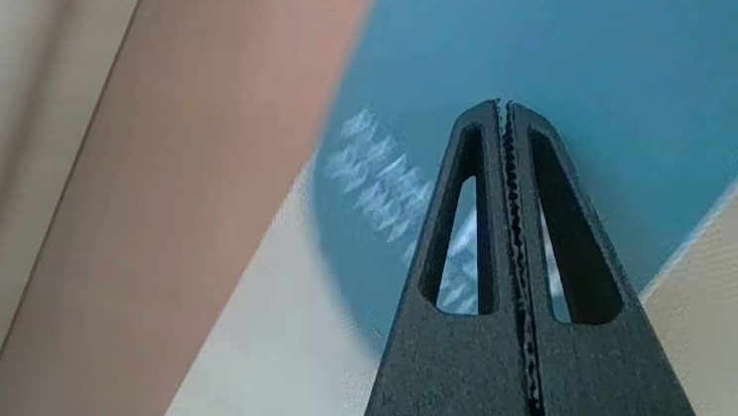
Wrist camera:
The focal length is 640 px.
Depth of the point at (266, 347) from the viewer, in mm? I'd say 248 mm.
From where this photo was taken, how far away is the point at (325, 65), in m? About 0.340 m.
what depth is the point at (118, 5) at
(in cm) The camera is 52.6 cm from the point at (118, 5).
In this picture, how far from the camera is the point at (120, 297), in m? About 0.531 m from the camera.
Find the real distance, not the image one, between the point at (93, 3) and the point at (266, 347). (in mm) I'd say 371 mm.
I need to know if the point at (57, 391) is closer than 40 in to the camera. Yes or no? yes
